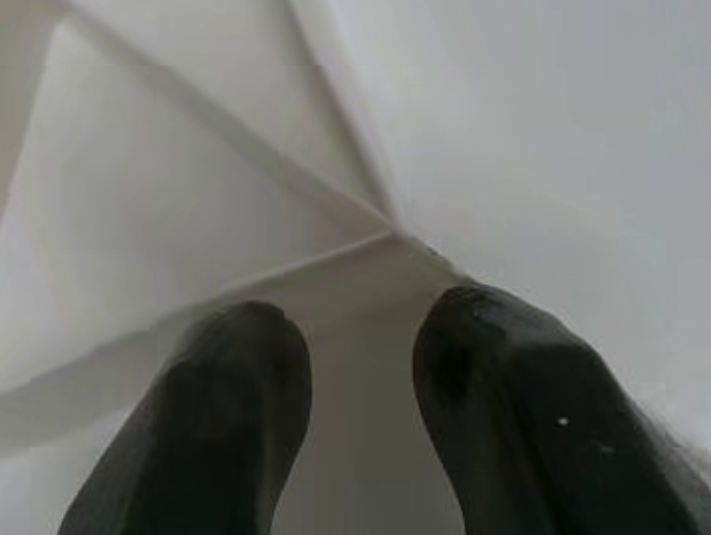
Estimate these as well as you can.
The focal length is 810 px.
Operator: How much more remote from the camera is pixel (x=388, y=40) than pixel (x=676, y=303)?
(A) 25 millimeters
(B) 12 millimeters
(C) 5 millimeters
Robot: A
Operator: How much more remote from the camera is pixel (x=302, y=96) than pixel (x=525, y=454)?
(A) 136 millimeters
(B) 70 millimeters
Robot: B
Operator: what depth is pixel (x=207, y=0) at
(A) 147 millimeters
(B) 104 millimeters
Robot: A
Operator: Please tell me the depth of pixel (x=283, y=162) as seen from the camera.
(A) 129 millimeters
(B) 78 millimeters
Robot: A
